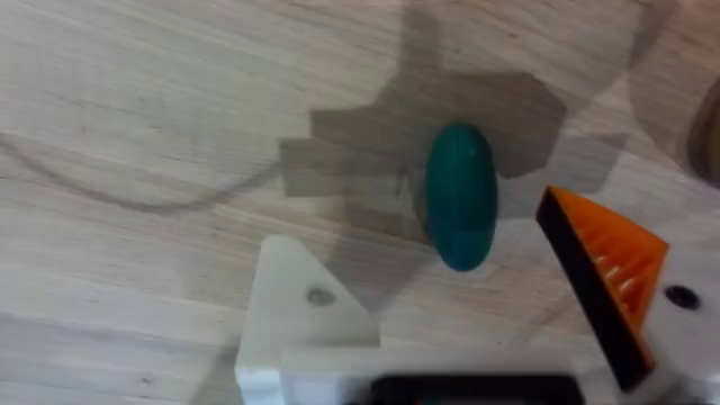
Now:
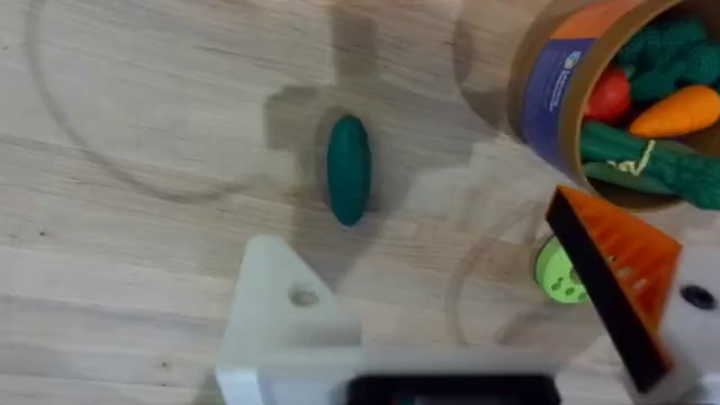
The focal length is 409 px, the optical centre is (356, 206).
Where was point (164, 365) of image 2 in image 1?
[145, 380]
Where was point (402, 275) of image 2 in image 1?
[459, 319]
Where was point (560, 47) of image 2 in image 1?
out of view
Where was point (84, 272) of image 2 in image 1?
[28, 285]
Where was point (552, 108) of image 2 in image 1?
out of view
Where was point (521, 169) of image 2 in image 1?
[675, 209]
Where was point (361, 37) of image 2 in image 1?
out of view
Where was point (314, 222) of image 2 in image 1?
[350, 251]
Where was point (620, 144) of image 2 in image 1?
out of view
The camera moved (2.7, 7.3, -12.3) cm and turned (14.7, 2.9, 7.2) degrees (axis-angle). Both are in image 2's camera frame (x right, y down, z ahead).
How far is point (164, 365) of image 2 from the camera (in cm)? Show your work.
Match in image 1: (145, 380)
Lens distortion: small
Without the rotation = (145, 380) rotated by (-14.7, -2.9, -7.2) degrees = (113, 565)
Shift in y = 565 − 365 = 200 px
Pixels from centre = 565 − 206 = 359 px
Depth = (focal length × move down − pixels from centre × move ahead) / shift = (409 × 7.3 − 359 × (-12.3)) / 200 = (2985.7 − (-4415.7)) / 200 = 7401.4 / 200 = 37.0 cm
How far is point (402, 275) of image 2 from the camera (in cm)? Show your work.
Match in image 1: (459, 319)
Lens distortion: small
Without the rotation = (459, 319) rotated by (-14.7, -2.9, -7.2) degrees = (469, 426)
Shift in y = 426 − 275 = 151 px
Pixels from centre = 426 − 206 = 220 px
Depth = (focal length × move down − pixels from centre × move ahead) / shift = (409 × 7.3 − 220 × (-12.3)) / 151 = (2985.7 − (-2706)) / 151 = 5691.7 / 151 = 37.7 cm
